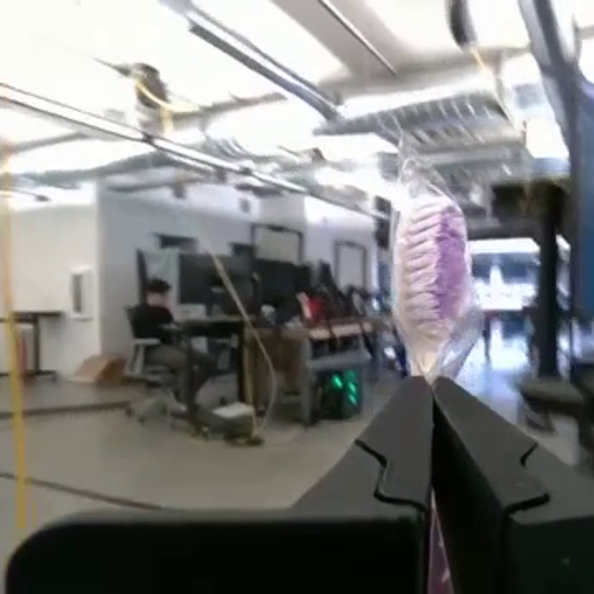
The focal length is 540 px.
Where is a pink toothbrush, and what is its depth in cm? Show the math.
Position in the image: (429, 281)
Endpoints: (394, 275), (471, 273)
Size in pixels = √((471 − 394)² + (275 − 273)²) = 77 px
Physical size ≈ 1.6 cm
Distance from the camera = focal length × physical size ÷ size in pixels = 540 × 1.6 ÷ 77 = 11.2 cm
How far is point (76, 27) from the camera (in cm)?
347.0
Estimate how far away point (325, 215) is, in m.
5.775
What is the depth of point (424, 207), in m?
0.116
